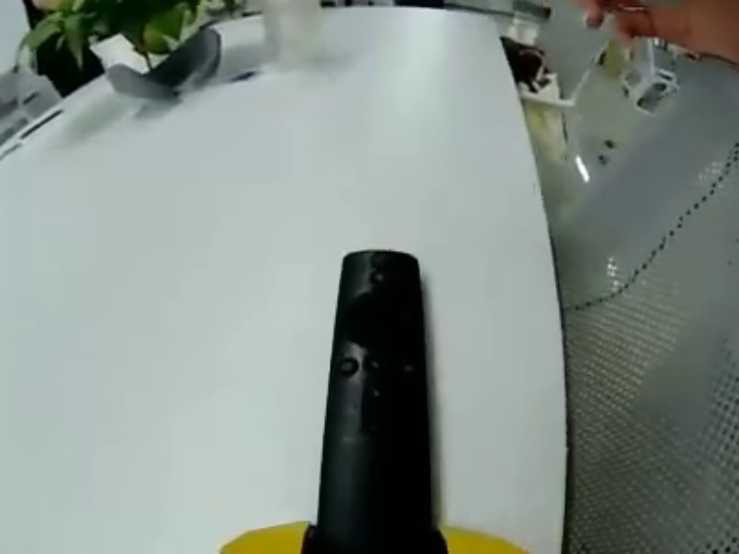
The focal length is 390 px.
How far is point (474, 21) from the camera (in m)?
0.829
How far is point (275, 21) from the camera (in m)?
0.381
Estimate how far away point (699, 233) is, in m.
0.125
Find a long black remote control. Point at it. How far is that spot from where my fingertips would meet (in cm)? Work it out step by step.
Where the fingertips would meet: pixel (372, 482), depth: about 12.4 cm
Long black remote control: pixel (373, 540), depth: about 10.4 cm
Forward = object depth - fingertip depth = 10.4 - 12.4 = -2.0 cm
Right of the fingertips: about 0.1 cm
Down from the fingertips: about 1.1 cm
Distance = sqrt(forward^2 + right^2 + down^2) = sqrt((-2.0)^2 + 0.1^2 + 1.1^2) = 2.3 cm
